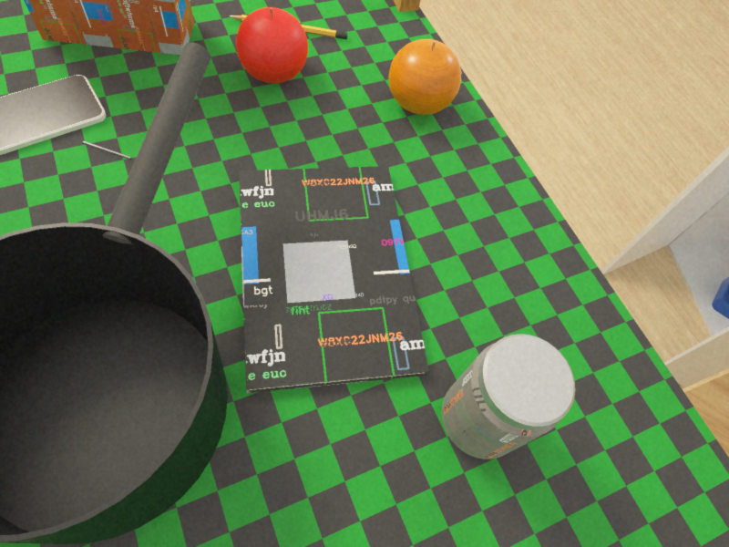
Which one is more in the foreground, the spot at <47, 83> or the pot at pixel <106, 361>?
the pot at pixel <106, 361>

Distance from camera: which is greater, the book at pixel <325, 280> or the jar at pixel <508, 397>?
the book

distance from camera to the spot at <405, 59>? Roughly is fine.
22 in

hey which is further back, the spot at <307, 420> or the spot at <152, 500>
the spot at <307, 420>

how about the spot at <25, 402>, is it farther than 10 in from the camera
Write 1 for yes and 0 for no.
1

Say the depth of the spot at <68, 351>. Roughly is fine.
17 in

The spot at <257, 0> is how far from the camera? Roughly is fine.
27 in

